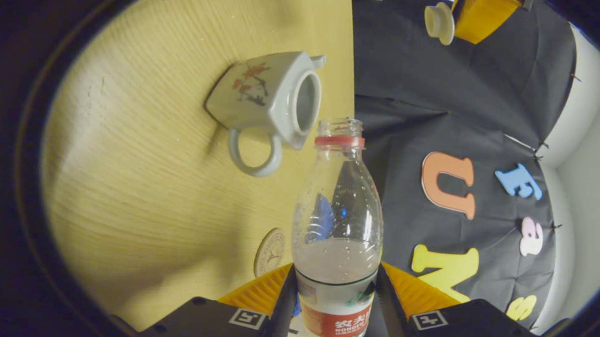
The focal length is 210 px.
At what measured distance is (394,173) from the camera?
26.96 inches

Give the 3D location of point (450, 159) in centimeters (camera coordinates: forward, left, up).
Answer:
(69.3, -64.6, 5.5)

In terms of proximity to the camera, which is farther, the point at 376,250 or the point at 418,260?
the point at 418,260

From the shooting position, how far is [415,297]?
73 millimetres

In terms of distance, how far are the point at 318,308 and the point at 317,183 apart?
0.098 m

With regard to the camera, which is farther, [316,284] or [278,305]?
[316,284]

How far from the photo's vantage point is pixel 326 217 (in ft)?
0.345

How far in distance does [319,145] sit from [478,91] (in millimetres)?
967

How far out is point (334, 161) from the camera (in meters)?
0.112

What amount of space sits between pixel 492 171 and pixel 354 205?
1.033 meters

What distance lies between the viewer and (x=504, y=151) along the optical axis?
681mm

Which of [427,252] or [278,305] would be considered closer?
[278,305]

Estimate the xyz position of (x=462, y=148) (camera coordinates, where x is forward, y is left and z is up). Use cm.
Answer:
(71.8, -75.8, 12.5)

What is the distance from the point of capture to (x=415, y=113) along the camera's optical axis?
0.851 meters

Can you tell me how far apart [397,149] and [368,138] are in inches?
5.23

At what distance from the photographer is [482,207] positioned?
0.554 metres

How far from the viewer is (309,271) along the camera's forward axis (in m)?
0.106

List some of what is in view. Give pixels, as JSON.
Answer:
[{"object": "wooden table", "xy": [144, 198]}, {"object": "clear water bottle", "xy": [337, 223]}, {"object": "white teapot lid", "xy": [439, 20]}]
